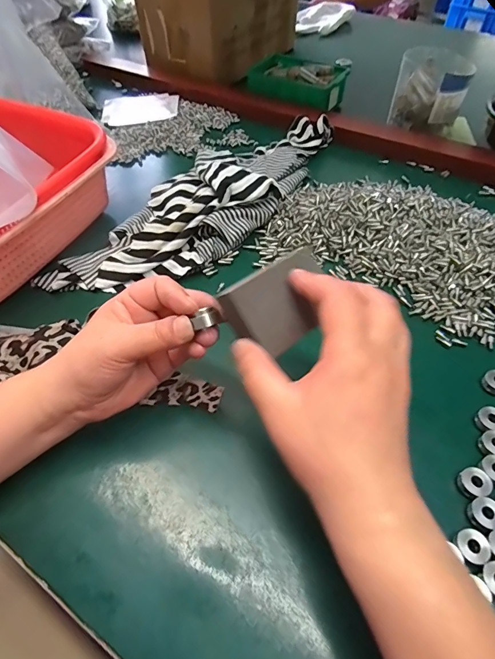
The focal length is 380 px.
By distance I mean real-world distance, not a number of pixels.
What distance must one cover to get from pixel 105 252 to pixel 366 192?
1.022 feet

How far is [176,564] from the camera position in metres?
0.241

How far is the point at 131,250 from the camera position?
41.3cm

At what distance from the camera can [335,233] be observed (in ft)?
1.406

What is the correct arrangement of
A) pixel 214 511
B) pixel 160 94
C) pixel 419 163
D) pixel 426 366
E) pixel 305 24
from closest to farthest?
pixel 214 511 → pixel 426 366 → pixel 419 163 → pixel 160 94 → pixel 305 24

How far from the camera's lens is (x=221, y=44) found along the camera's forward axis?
0.622 meters

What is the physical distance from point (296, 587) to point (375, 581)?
8.7 centimetres

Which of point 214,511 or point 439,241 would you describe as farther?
point 439,241

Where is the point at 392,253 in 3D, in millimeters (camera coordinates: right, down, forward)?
(154, -81, 405)

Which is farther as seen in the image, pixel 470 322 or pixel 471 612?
pixel 470 322

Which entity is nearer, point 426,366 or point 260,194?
point 426,366

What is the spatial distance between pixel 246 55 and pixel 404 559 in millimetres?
785

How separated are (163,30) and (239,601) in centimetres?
80.4

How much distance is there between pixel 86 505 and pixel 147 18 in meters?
0.761

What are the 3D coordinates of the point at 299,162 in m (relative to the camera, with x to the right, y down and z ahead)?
(0.070, -0.225, 0.516)

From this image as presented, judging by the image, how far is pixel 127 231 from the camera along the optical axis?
0.430 meters

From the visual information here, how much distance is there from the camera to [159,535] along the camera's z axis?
0.252 meters

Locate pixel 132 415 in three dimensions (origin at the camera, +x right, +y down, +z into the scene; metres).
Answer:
(-0.092, 0.069, 0.306)

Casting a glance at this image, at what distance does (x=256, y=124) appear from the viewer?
2.016ft

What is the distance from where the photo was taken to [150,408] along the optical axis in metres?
0.310

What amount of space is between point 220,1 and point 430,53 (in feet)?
1.070

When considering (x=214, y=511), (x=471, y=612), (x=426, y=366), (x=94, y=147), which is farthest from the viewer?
(x=94, y=147)

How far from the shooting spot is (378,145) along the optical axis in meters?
0.547
